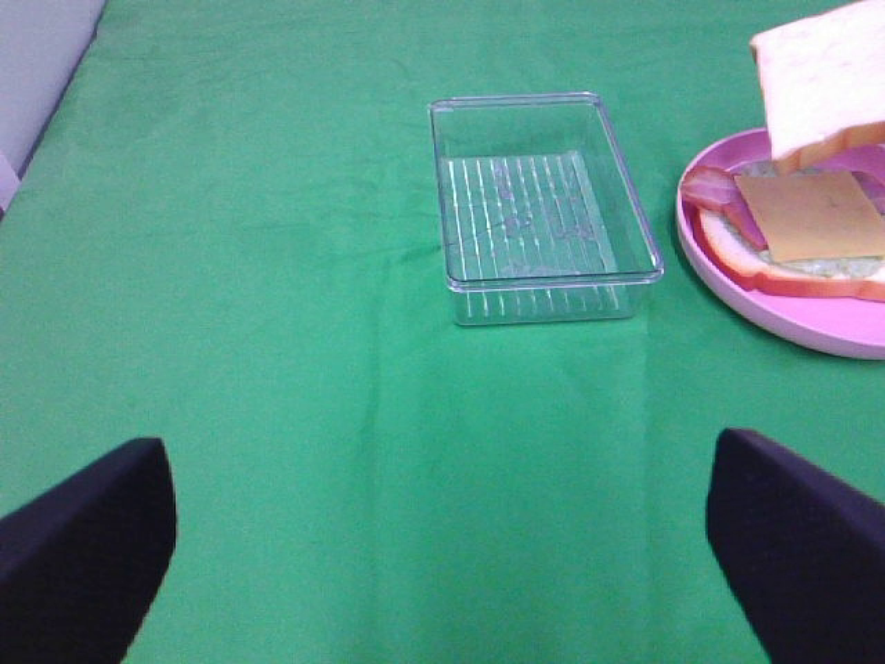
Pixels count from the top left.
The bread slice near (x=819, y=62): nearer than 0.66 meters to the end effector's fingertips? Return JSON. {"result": true}
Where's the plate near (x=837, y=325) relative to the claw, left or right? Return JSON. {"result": "right"}
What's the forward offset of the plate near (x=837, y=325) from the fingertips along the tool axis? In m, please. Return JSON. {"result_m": 0.303}
